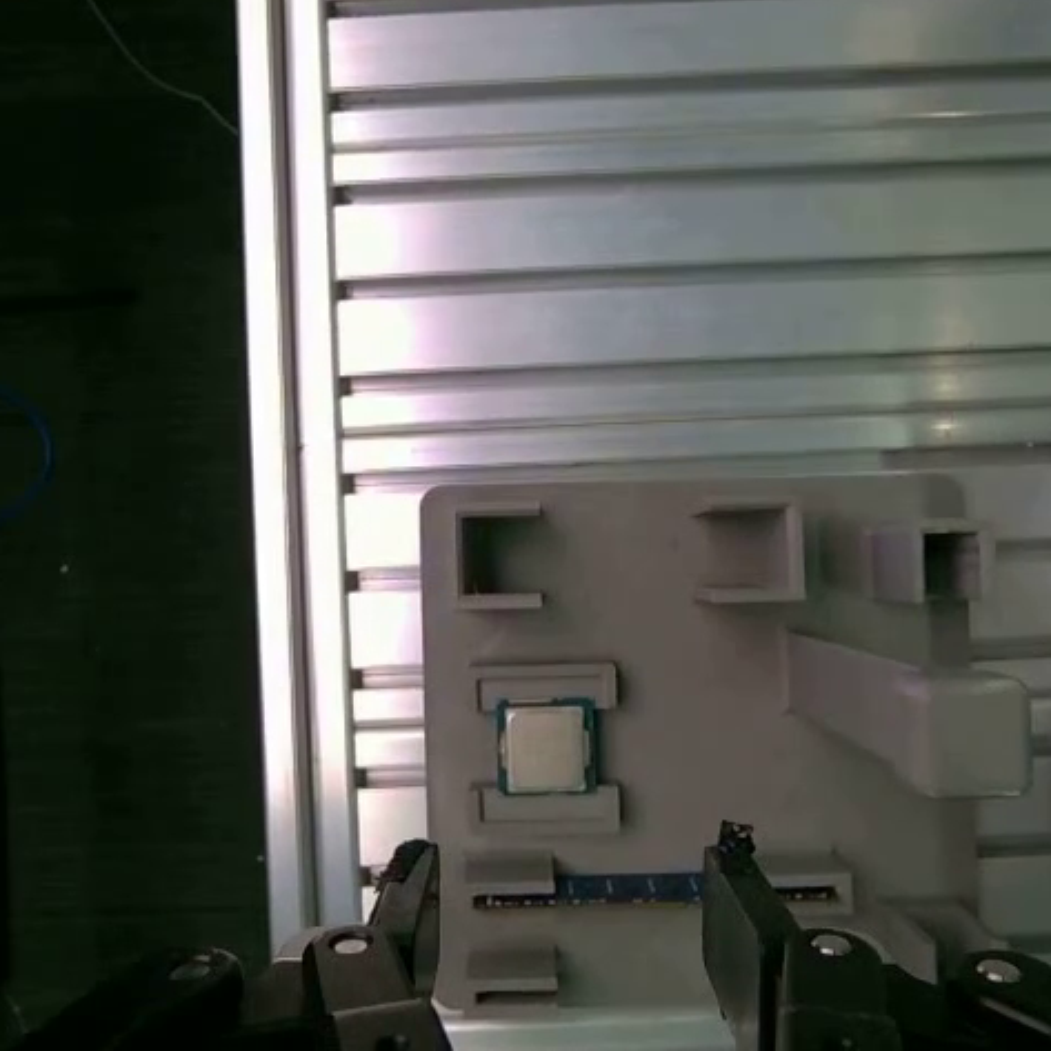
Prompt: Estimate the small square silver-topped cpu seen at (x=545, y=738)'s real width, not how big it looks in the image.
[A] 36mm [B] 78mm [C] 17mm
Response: A

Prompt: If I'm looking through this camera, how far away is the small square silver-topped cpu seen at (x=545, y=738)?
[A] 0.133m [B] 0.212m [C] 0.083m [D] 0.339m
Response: D

